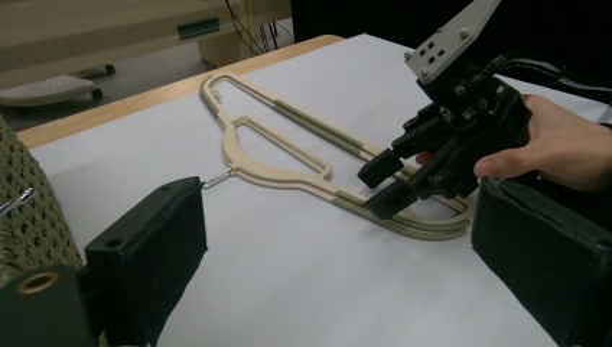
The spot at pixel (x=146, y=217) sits 7.1 centimetres from the camera.
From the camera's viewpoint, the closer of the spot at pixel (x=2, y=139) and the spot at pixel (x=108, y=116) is the spot at pixel (x=2, y=139).
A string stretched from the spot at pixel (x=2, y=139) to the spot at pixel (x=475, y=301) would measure 35.4 centimetres.
